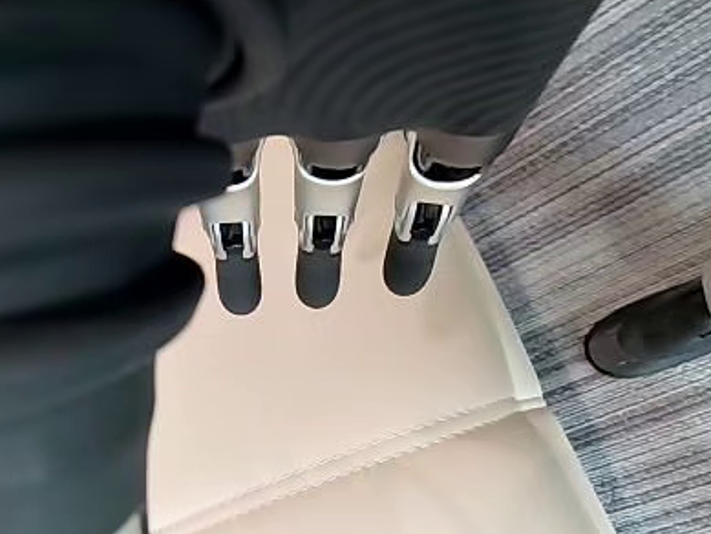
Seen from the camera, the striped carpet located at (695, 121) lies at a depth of 55.8 centimetres.
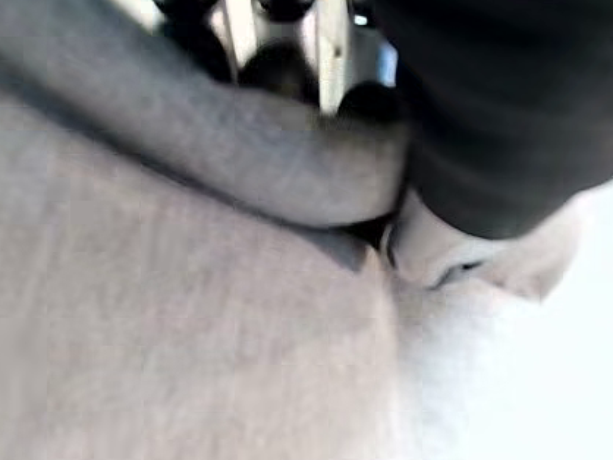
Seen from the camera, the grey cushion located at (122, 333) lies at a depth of 10.1 centimetres.
